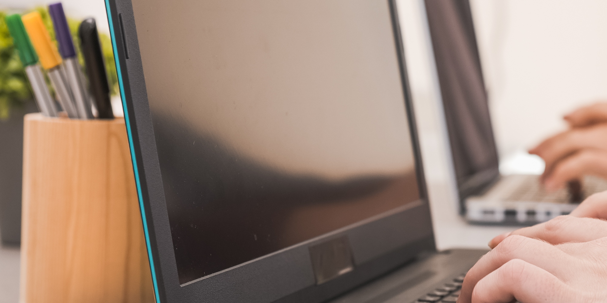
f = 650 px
Give the depth of the yellow marker at (50, 61) relative to the camera. Roughly is fine. Don't use digits.
forty-eight centimetres
distance from camera to the surface at (136, 33)? Roughly is fine. Don't use digits.
forty-one centimetres
Range to the green marker at (31, 64)? Roughly is fine. Don't use digits.
forty-eight centimetres
Range to the black pen? Roughly is fine. Don't use digits.
forty-seven centimetres
How much farther from the viewer is the purple marker at (70, 61) than the surface at (167, 181)? Roughly is fine. Don't use digits.
seven centimetres
what depth is the surface at (47, 194) at
Roughly is fine. Don't use digits.
forty-five centimetres
Range to the surface at (345, 0)? Roughly is fine. Don't use digits.
fifty-six centimetres
